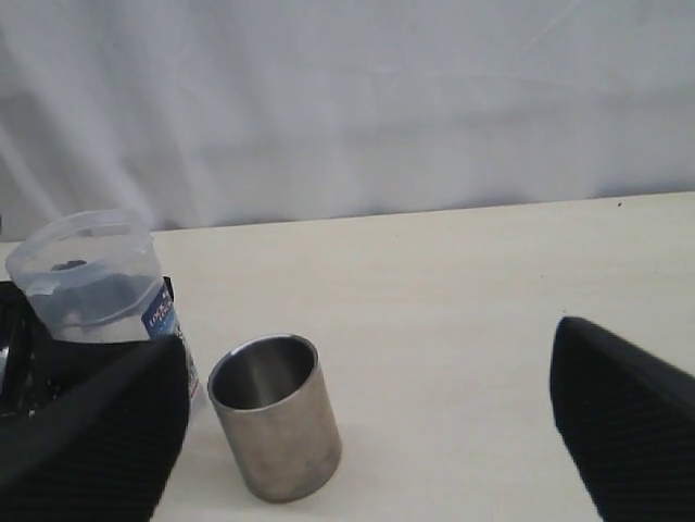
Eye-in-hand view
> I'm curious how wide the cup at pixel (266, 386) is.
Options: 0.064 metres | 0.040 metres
0.064 metres
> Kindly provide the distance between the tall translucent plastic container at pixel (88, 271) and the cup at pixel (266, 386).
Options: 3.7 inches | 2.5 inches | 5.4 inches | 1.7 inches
5.4 inches
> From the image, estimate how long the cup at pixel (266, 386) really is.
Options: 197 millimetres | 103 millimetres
103 millimetres
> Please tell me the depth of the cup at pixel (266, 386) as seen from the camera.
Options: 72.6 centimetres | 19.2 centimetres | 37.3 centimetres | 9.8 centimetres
37.3 centimetres
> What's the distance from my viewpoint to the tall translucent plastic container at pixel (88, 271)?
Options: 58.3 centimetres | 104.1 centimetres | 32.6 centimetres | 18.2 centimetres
32.6 centimetres
